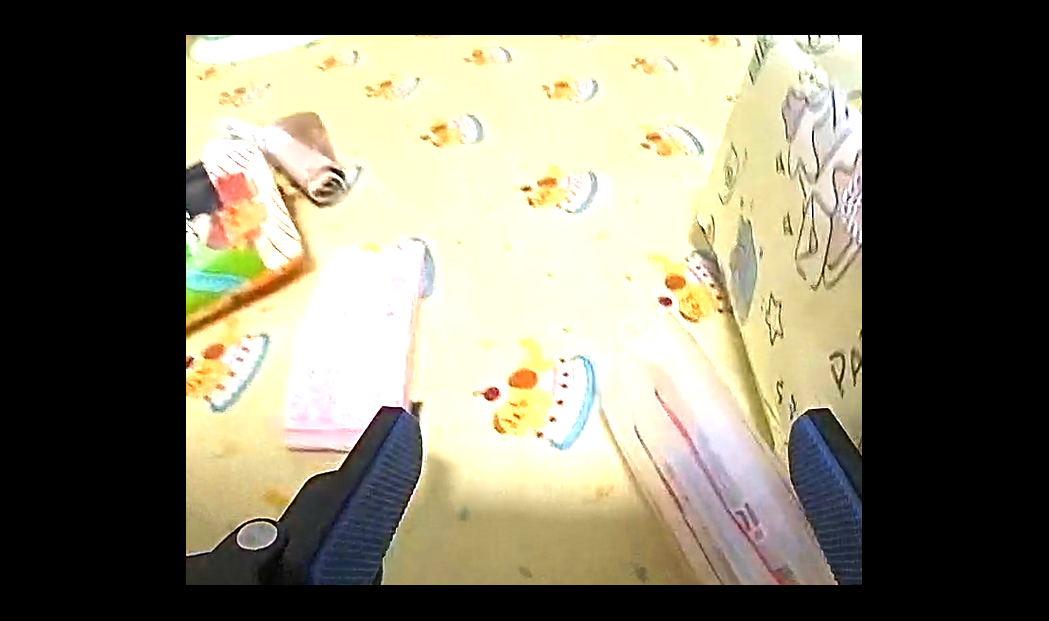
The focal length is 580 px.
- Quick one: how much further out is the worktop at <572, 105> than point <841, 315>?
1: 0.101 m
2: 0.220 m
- 2
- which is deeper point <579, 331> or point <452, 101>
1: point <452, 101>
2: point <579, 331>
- 1
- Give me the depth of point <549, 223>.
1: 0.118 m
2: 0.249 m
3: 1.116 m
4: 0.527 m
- 2
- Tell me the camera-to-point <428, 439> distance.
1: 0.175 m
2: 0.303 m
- 1
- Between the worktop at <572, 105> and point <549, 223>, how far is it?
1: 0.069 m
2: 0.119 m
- 2
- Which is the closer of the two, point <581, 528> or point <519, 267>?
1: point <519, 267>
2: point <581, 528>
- 2
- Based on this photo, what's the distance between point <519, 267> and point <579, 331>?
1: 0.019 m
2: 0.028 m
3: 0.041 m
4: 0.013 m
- 3
